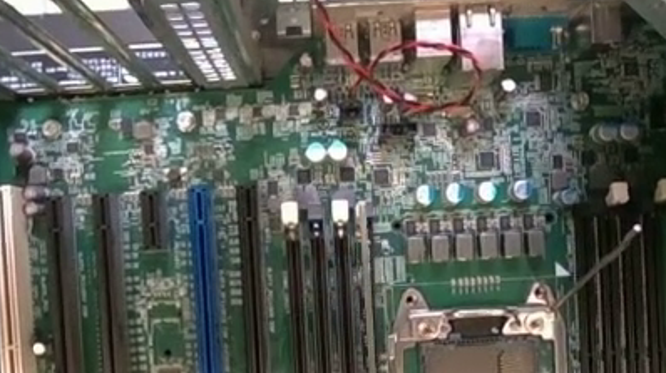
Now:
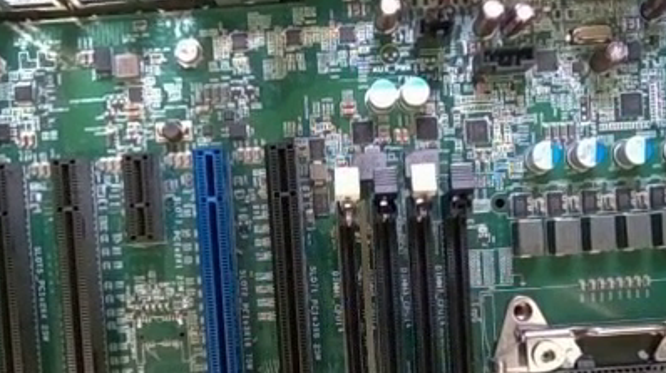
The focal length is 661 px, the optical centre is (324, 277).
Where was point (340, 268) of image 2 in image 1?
[287, 269]
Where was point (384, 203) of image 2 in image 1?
[316, 225]
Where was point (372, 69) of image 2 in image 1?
[310, 134]
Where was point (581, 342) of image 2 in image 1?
[451, 321]
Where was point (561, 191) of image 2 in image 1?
[439, 218]
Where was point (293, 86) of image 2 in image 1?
[257, 145]
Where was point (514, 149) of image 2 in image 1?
[406, 189]
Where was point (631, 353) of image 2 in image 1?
[486, 329]
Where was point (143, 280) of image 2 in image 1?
[152, 276]
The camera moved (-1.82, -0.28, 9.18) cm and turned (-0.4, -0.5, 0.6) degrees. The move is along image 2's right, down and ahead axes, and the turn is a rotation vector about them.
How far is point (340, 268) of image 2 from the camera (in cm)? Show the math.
Same point in image 1: (287, 269)
Lens distortion: small
Corrected for the turn = (287, 269) rotated by (0.4, 0.5, -0.6) degrees = (293, 265)
Shift in x = 293 - 340 = -47 px
Pixels from centre = 293 - 324 = -31 px
Depth = (focal length · move right - pixels from centre · move ahead) / shift = (661 · (-1.82) - (-31) · 9.18) / (-47) = (-1203.02 - (-284.58)) / (-47) = -918.44 / (-47) = 19.5 cm
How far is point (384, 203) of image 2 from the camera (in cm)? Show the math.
Same point in image 1: (316, 225)
Lens distortion: small
Corrected for the turn = (316, 225) rotated by (0.4, 0.5, -0.6) degrees = (321, 220)
Shift in x = 321 - 384 = -63 px
Pixels from centre = 321 - 324 = -3 px
Depth = (focal length · move right - pixels from centre · move ahead) / shift = (661 · (-1.82) - (-3) · 9.18) / (-63) = (-1203.02 - (-27.54)) / (-63) = -1175.48 / (-63) = 18.7 cm
